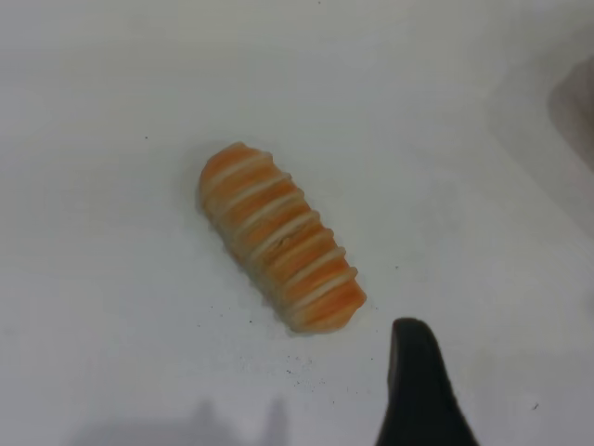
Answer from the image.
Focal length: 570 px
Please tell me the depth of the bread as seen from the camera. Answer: 30.6 cm
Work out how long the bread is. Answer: 11.8 cm
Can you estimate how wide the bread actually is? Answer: 5.3 cm
